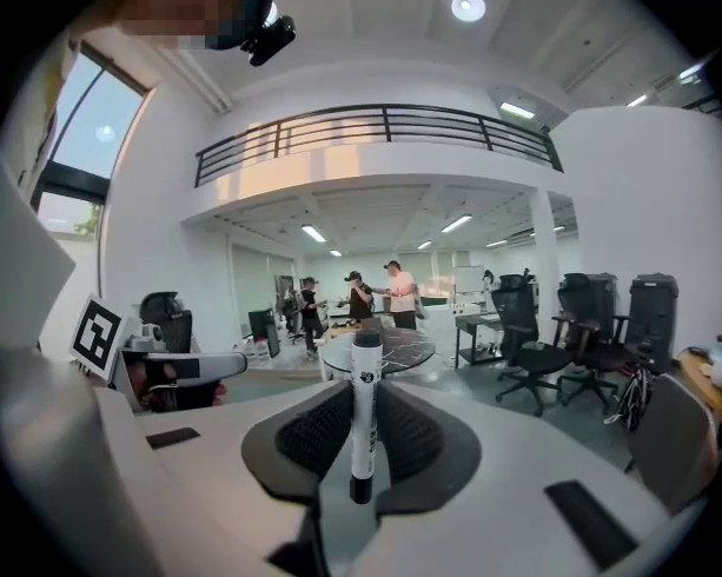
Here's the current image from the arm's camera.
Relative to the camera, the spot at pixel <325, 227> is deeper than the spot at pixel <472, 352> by 2.34 m.
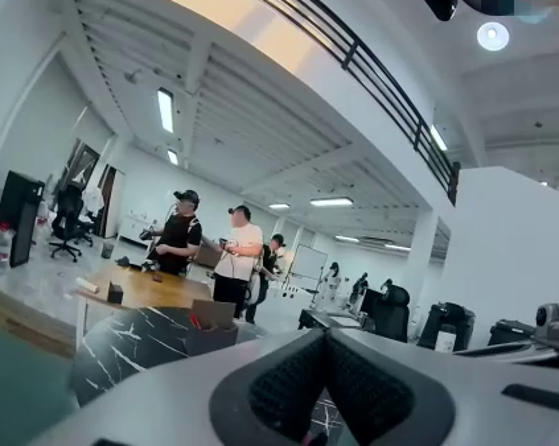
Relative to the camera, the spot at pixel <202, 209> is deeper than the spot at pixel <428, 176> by 4.22 m.
